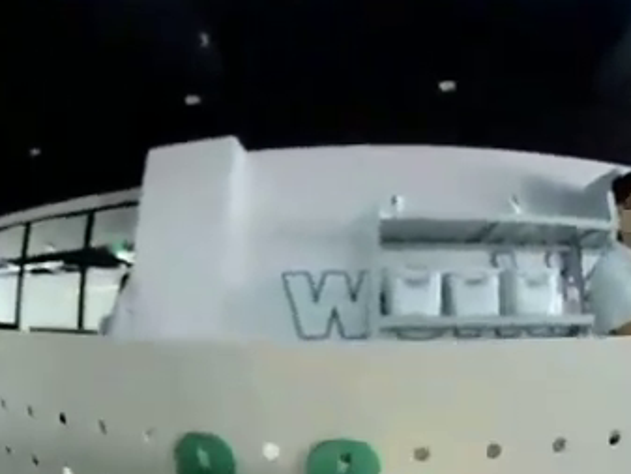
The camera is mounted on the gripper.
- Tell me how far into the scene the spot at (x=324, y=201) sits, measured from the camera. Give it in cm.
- 280.0 cm.
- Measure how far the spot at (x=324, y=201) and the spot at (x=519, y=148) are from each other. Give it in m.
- 1.512 m.
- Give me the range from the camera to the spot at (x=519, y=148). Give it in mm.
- 2655 mm.
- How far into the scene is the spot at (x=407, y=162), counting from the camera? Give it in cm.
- 278.7 cm.
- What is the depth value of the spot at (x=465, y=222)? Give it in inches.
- 82.7 in.
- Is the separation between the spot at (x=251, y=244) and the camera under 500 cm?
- Yes.
